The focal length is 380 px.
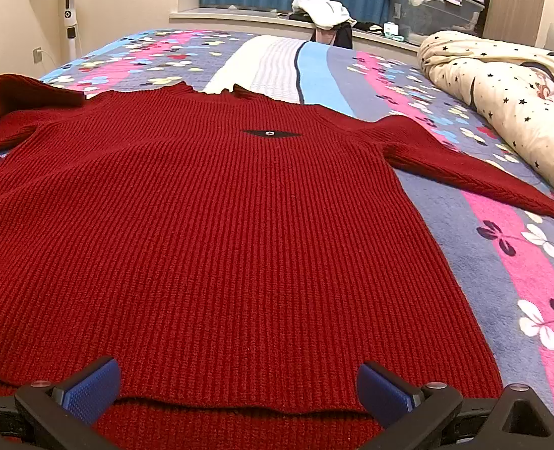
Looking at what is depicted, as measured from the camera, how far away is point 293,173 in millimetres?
421

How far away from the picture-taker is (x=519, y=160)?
0.786 metres

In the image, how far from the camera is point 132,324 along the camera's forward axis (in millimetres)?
226

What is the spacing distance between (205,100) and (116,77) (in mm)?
328

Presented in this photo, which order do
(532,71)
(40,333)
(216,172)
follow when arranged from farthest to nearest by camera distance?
(532,71) > (216,172) > (40,333)

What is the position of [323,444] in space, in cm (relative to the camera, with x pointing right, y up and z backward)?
(2.9, -12.4, -18.8)

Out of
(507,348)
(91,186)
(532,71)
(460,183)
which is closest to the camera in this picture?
(507,348)

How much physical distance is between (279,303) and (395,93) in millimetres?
928

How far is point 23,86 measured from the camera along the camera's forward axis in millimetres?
497

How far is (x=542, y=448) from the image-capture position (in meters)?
0.051

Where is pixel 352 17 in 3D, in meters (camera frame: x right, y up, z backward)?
(0.583, 1.545, -2.459)

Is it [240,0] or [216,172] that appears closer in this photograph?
[216,172]

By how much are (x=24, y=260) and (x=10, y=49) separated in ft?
6.563

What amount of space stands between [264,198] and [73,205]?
18.4 centimetres

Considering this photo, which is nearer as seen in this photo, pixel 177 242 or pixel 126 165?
pixel 177 242

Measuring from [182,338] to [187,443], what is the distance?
7.0 cm

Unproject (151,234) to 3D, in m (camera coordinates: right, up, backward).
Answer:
(-0.103, -0.006, -0.300)

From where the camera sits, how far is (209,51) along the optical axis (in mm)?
1100

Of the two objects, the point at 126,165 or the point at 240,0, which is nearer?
the point at 126,165

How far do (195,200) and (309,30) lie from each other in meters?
2.042

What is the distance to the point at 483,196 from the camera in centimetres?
51.6

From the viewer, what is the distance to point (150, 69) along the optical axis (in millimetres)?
855

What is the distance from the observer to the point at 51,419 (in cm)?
6.1
